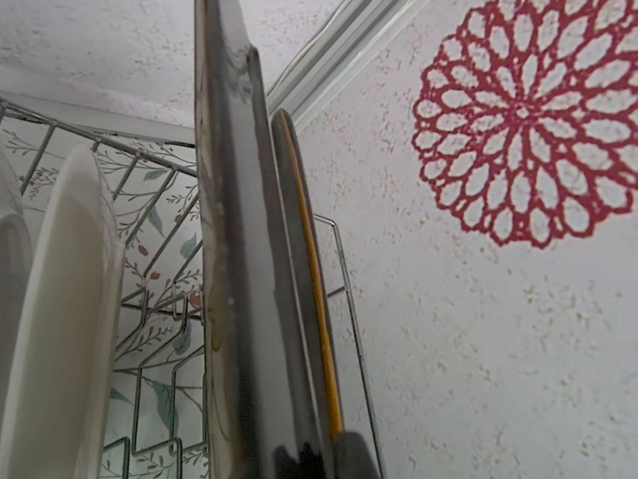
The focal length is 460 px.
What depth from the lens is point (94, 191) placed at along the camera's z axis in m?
0.19

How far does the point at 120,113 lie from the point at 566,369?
1.533 ft

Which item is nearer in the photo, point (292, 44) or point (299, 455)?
point (299, 455)

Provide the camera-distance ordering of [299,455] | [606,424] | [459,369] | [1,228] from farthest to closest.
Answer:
[459,369] > [606,424] > [1,228] > [299,455]

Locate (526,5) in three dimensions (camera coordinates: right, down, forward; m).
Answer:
(0.175, -0.185, 0.377)

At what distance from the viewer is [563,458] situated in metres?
0.37

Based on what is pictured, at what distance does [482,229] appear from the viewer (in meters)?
0.41

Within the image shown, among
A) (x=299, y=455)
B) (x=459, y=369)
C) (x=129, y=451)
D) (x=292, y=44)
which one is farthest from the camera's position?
(x=292, y=44)

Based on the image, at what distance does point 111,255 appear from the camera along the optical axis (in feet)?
0.66

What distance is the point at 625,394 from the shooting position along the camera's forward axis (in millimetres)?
343

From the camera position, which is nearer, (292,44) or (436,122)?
(436,122)

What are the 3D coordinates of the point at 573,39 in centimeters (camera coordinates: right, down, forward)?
(20.0, -14.8, 35.4)

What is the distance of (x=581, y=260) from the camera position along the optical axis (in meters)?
0.36

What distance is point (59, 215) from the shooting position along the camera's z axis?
161 millimetres

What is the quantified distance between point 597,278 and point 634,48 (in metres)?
0.16

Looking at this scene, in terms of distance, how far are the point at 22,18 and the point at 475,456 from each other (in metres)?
0.51

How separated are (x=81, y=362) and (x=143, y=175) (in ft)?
0.97

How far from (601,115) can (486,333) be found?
0.615ft

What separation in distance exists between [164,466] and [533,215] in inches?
13.09

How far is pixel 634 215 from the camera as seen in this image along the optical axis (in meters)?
0.33

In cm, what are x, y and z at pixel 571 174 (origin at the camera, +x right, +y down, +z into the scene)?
(19.6, -4.9, 36.0)

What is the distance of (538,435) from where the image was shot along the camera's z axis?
1.255 ft

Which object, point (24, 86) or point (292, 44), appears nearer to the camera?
point (24, 86)
